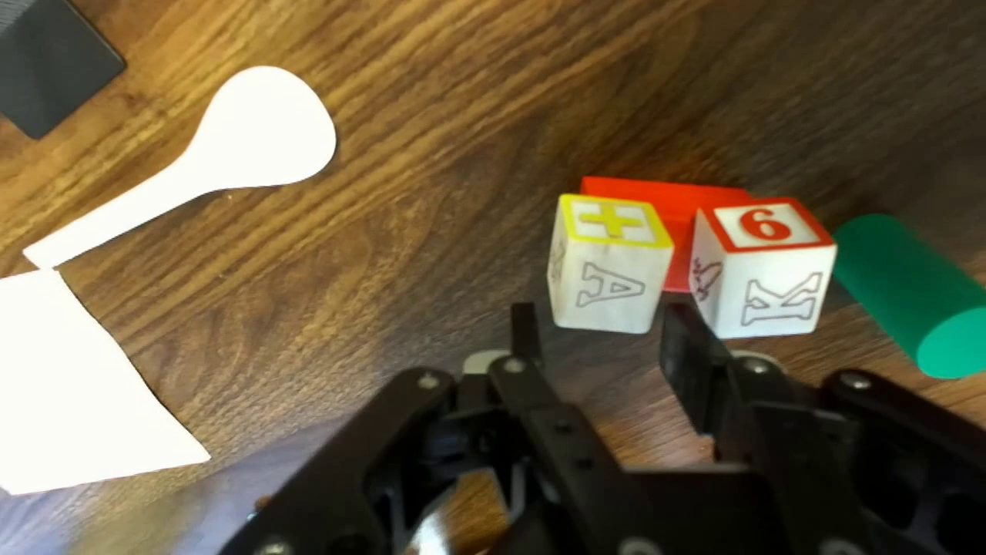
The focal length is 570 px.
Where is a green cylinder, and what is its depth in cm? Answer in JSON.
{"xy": [917, 293], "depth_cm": 17.5}
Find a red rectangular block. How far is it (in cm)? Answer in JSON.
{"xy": [670, 202], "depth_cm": 18.9}
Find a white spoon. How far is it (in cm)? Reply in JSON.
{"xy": [266, 131], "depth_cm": 18.7}
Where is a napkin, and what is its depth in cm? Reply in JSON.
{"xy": [78, 385], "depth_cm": 26.8}
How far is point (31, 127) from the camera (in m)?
0.196
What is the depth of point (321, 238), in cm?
22.0
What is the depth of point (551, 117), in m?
0.192
